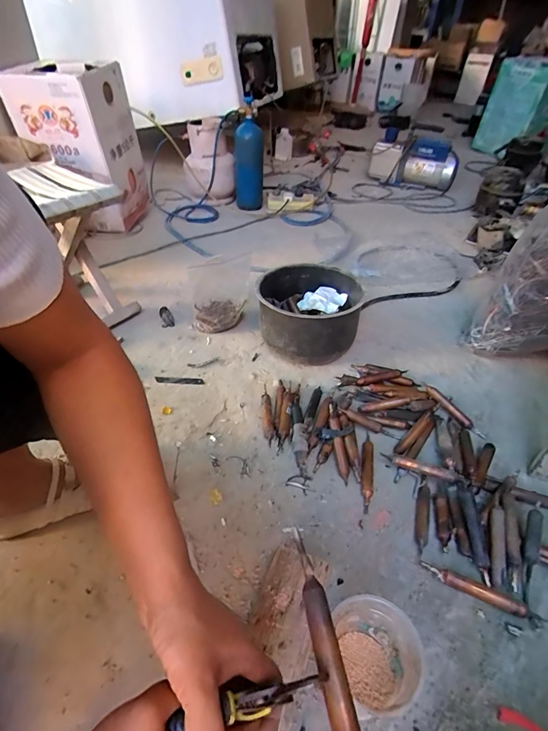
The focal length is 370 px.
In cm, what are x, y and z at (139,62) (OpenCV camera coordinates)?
(-50.0, -112.5, 138.3)

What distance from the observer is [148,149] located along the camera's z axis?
5.186 ft

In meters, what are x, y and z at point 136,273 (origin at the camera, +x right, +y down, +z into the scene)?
(-0.403, -0.268, 1.091)

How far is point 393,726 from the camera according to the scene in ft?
1.297

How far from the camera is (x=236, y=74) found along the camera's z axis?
1.360 m

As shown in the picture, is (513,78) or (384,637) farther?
(513,78)

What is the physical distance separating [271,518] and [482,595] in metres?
0.295

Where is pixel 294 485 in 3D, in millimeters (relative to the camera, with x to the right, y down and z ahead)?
(32, 193, 602)

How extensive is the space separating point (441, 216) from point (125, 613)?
5.413 feet

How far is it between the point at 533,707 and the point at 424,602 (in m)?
0.135

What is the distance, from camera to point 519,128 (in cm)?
188.0

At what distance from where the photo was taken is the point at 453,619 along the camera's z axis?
473mm

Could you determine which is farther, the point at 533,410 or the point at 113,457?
the point at 533,410

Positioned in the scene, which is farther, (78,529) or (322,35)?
(322,35)

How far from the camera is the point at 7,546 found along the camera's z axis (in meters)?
0.509

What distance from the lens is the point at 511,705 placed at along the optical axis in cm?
41.0

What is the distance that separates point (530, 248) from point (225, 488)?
0.679 meters

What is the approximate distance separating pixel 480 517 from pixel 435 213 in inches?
54.19

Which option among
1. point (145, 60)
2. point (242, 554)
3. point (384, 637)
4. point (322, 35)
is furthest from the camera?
point (322, 35)

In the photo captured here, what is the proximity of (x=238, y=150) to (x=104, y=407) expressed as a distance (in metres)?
1.353

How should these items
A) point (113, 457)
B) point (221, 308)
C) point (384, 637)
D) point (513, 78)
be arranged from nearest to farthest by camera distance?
point (113, 457) < point (384, 637) < point (221, 308) < point (513, 78)

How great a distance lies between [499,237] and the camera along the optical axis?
117.8cm

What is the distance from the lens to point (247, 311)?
3.100ft
